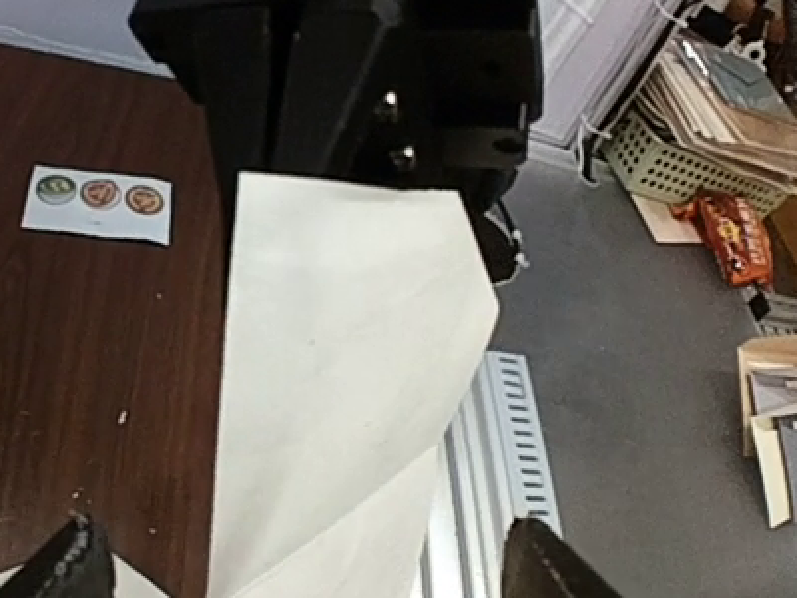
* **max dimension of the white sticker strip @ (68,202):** 11.3cm
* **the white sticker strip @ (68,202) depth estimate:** 50.2cm
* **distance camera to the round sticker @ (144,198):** 53.0cm
